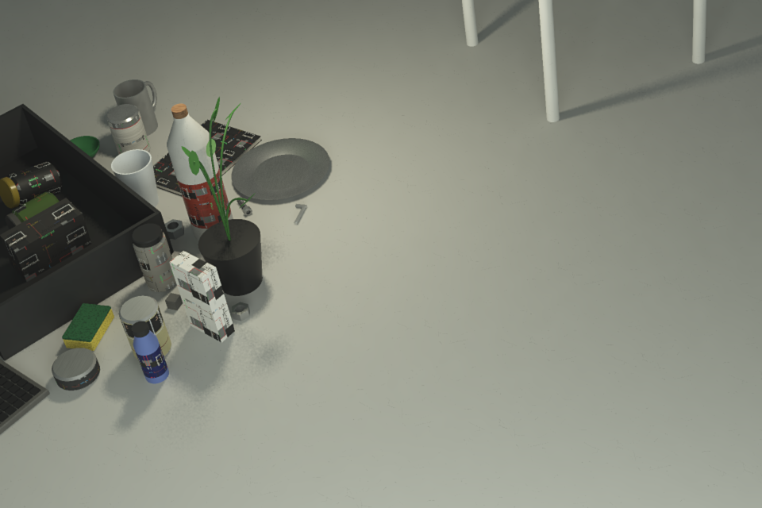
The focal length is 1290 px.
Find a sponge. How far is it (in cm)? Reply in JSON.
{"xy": [88, 326], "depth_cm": 248.2}
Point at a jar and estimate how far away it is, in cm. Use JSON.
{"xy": [153, 257], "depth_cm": 250.9}
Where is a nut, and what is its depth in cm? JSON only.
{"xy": [175, 228], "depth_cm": 268.9}
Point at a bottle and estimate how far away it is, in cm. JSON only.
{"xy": [189, 182], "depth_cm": 256.7}
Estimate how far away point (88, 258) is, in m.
2.509
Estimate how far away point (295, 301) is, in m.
2.499
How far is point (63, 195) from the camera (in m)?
2.864
